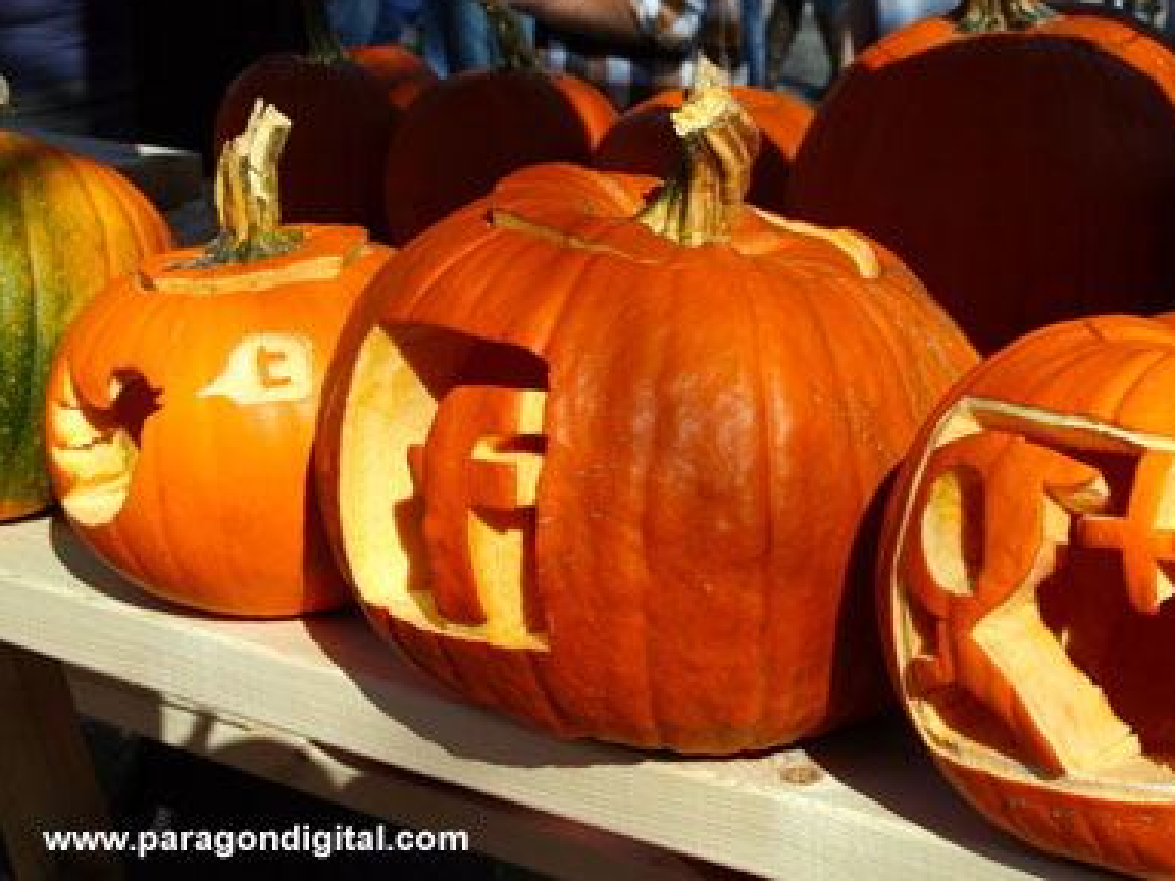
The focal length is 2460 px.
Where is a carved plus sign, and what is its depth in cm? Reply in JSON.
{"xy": [1155, 530], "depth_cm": 109.9}
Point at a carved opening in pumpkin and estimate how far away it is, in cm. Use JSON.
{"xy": [1069, 601], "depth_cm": 119.8}
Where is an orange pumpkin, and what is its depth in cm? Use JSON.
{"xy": [631, 451], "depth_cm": 122.7}
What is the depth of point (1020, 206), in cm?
155.8
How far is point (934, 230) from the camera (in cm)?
157.4
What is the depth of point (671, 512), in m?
1.232
